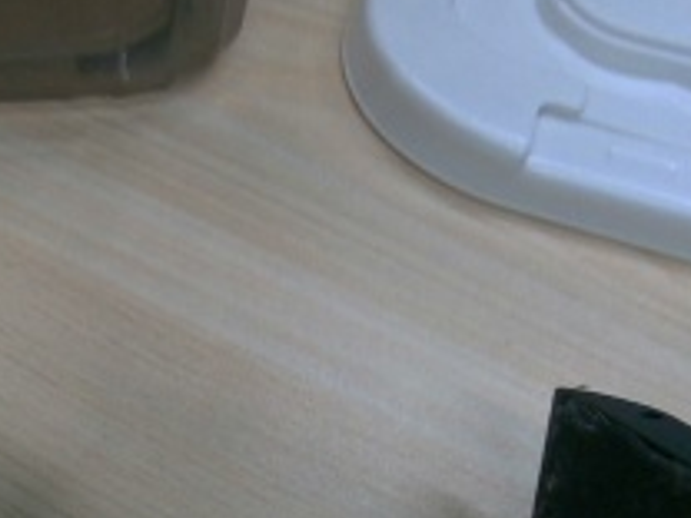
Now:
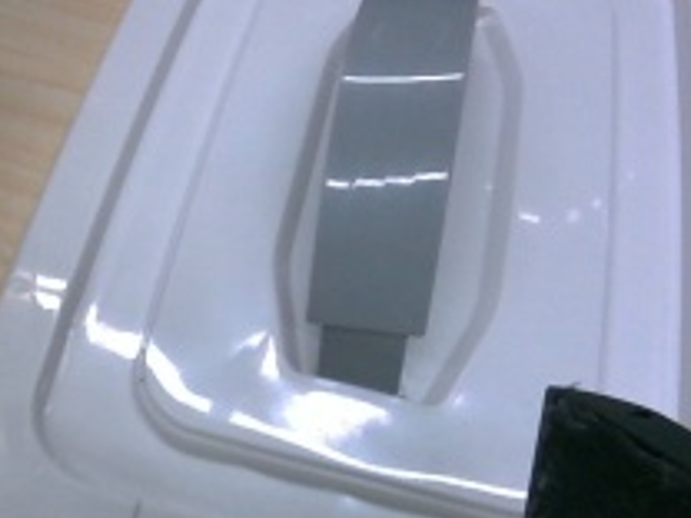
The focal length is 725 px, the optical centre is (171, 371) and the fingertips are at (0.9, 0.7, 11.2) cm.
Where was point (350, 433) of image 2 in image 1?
out of view
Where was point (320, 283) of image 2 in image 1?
out of view
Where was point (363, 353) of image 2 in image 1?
out of view
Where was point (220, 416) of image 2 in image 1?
[651, 22]
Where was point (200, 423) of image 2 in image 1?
[627, 26]
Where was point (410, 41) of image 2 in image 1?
out of view
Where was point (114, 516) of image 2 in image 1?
[568, 90]
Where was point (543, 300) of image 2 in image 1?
out of view
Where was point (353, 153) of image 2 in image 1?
out of view
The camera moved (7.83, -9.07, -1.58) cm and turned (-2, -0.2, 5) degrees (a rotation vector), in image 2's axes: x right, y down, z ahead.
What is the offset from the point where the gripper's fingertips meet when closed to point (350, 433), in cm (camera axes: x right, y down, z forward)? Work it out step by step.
Same point in image 1: out of view, so can't triangulate
Depth ≈ 15.2 cm
Right of the camera = (x - centre x) * depth / focal length = (350 - 171) * 15.2 / 725 = 3.8 cm
Down from the camera = (y - centre y) * depth / focal length = (433 - 371) * 15.2 / 725 = 1.3 cm
From the fingertips = (right, down, depth) - fingertips = (3.8, 1.3, 15.2) - (0.9, 0.7, 11.2) = (2.9, 0.6, 4.0) cm
Would the fingertips close on that exact spot? no
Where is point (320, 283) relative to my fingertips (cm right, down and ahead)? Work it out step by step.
Same point in image 1: out of view, so can't triangulate
Depth ≈ 15.0 cm
Right of the camera = (x - centre x) * depth / focal length = (320 - 171) * 15.0 / 725 = 3.1 cm
Down from the camera = (y - centre y) * depth / focal length = (283 - 371) * 15.0 / 725 = -1.8 cm
From the fingertips = (right, down, depth) - fingertips = (3.1, -1.8, 15.0) - (0.9, 0.7, 11.2) = (2.2, -2.5, 3.8) cm
Would the fingertips close on that exact spot? no
